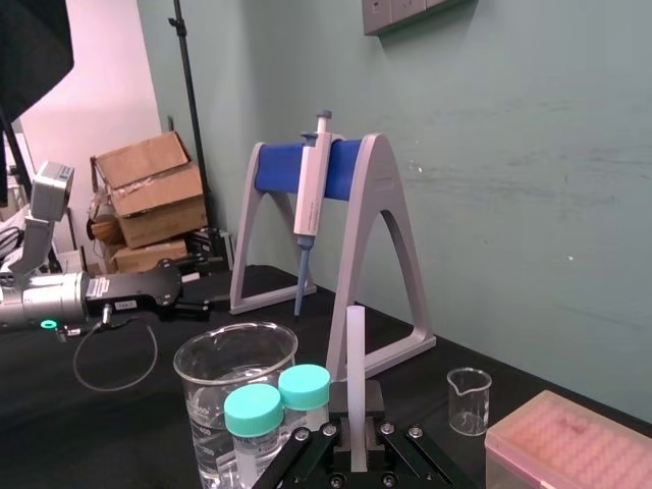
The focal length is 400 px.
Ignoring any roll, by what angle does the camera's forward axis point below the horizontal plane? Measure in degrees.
15 degrees
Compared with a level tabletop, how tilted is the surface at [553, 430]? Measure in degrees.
3 degrees
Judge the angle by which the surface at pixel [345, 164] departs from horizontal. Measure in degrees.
74 degrees
